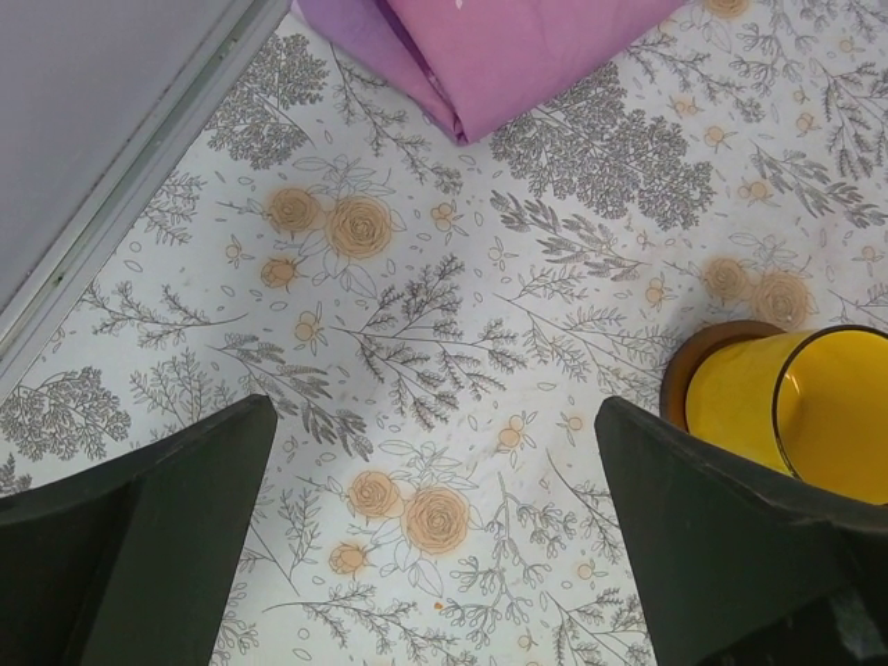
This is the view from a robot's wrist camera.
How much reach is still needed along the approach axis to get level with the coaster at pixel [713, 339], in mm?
133 mm

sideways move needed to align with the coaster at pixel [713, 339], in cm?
17.0 cm to the right

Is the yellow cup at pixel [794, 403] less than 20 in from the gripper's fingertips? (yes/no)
Yes

